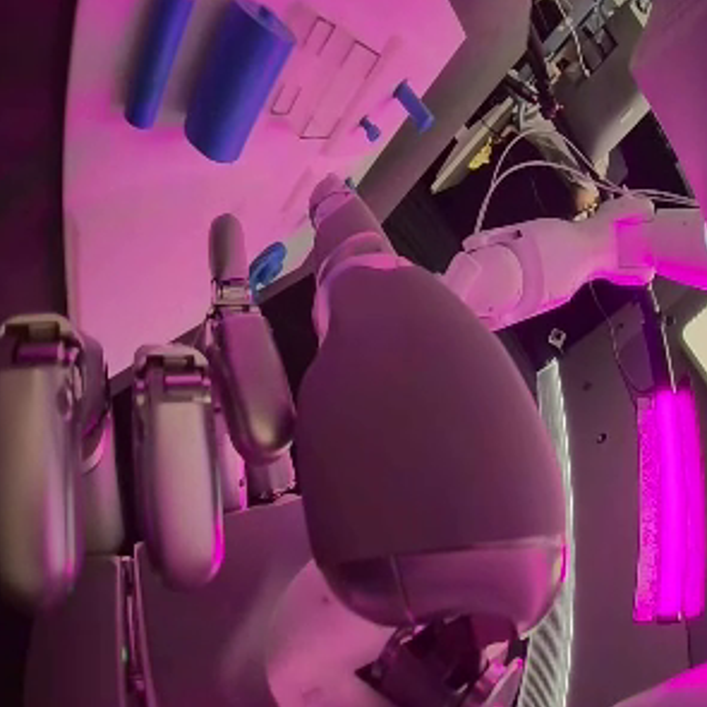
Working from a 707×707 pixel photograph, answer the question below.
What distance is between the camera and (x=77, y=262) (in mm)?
137

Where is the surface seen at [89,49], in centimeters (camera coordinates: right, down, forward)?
(-9.0, -8.6, 6.7)

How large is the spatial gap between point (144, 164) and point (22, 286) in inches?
3.63

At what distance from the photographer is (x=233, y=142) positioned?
12.8 cm

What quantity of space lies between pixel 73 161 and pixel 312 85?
0.14m

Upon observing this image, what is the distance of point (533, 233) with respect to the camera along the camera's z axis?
397mm

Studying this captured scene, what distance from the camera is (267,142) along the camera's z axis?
202 millimetres

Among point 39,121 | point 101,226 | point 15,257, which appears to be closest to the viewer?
point 39,121

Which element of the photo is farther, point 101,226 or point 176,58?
point 101,226

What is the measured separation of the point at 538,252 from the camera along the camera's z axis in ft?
1.29

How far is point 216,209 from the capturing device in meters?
0.22

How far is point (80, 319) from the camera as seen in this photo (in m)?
0.17

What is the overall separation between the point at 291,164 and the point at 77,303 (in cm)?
19.1

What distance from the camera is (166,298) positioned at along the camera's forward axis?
0.861ft

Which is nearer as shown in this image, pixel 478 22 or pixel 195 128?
pixel 195 128

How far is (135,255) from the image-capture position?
18.0 cm

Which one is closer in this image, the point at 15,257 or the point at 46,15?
the point at 46,15

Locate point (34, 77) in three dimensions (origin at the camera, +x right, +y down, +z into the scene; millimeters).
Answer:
(-109, -76, 58)

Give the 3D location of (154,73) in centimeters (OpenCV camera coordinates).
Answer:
(-7.1, -8.3, 8.5)

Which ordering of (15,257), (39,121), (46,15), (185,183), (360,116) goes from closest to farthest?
(46,15), (39,121), (15,257), (185,183), (360,116)

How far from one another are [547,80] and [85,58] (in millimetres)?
938

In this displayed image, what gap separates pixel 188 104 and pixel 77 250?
91mm

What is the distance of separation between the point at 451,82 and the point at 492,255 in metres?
0.21
